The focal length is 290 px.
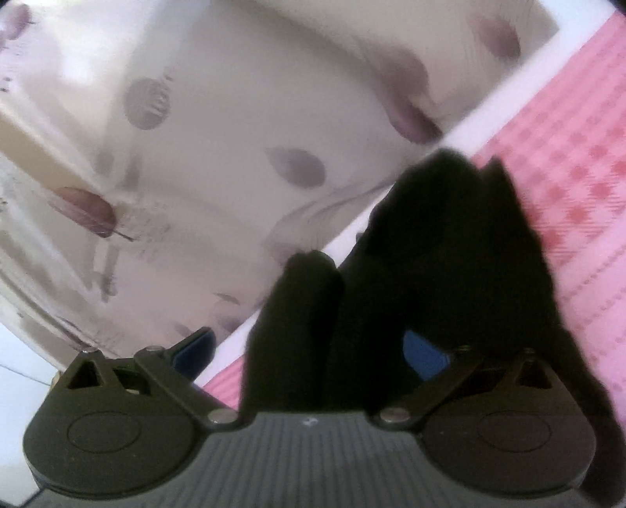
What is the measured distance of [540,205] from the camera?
155 millimetres

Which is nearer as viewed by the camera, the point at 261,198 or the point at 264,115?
the point at 264,115

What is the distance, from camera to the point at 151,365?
7.7cm

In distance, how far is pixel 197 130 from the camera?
33.5cm

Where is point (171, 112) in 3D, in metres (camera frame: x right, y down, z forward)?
(-0.182, -0.194, 0.316)

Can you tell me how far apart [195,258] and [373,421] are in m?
0.47

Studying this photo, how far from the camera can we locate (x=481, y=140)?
0.25 m

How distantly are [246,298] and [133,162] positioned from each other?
31.0cm

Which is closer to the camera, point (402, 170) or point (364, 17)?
point (364, 17)

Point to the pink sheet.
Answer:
[578,164]

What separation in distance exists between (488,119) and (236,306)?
1.726ft

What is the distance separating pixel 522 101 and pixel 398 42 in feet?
0.47

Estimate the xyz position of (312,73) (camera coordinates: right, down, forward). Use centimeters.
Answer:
(0.2, -21.3, 28.3)

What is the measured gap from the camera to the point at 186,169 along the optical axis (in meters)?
0.37

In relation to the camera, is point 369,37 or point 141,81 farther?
point 141,81

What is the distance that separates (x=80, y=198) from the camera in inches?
14.03

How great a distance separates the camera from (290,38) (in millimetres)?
252

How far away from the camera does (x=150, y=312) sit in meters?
0.62
